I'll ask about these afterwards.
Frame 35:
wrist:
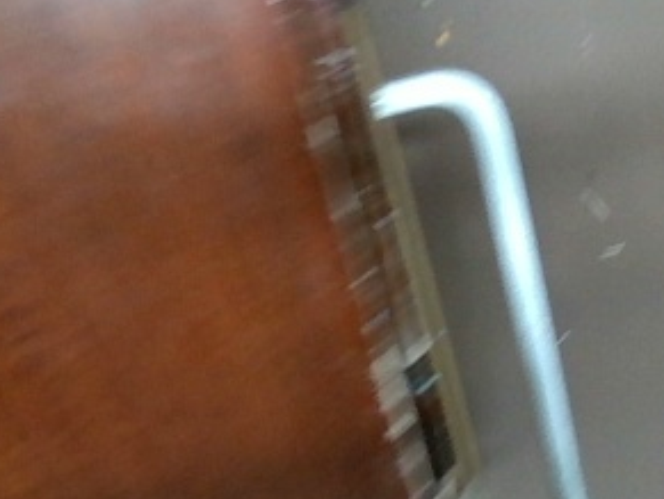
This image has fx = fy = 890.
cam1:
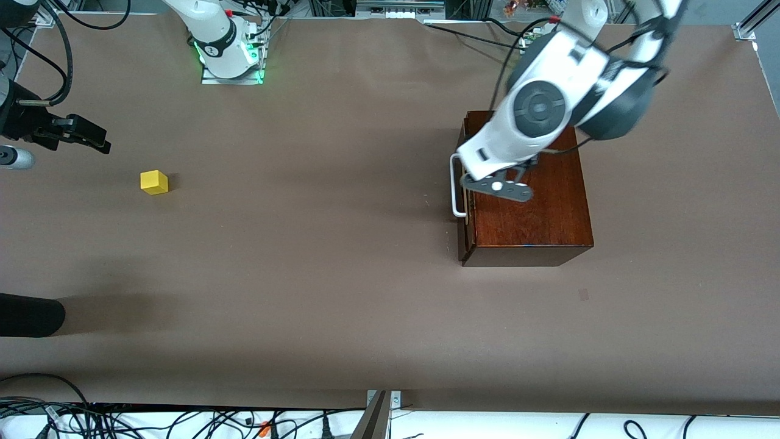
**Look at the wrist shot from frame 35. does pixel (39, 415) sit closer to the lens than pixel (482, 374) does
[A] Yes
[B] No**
A

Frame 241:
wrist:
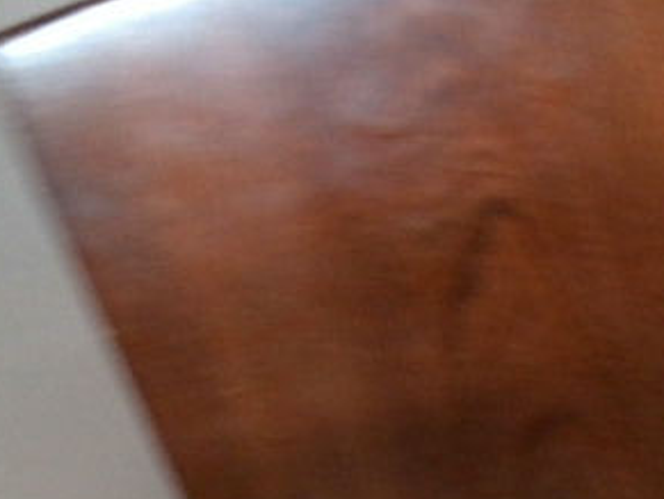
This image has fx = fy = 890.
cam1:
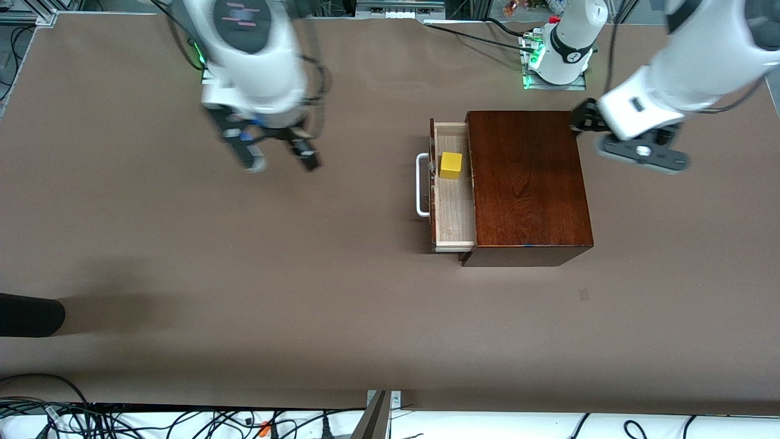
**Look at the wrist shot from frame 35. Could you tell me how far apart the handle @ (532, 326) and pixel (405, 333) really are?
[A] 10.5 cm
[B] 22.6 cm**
B

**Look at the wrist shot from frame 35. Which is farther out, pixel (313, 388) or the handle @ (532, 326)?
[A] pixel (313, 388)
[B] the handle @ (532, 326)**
B

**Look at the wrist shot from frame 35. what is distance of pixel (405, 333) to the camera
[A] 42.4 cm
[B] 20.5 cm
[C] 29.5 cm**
B

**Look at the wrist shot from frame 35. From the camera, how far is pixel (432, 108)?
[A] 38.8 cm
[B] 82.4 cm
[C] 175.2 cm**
A

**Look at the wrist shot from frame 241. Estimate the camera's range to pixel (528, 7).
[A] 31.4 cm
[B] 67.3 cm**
A

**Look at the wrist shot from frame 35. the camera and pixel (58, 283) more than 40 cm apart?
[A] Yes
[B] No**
B

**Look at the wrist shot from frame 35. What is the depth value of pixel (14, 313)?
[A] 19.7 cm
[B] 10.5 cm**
A

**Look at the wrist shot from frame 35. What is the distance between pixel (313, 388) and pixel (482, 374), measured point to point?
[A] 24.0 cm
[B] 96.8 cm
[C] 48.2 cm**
A

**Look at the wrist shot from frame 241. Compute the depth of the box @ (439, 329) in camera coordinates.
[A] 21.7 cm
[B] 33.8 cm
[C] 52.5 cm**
B

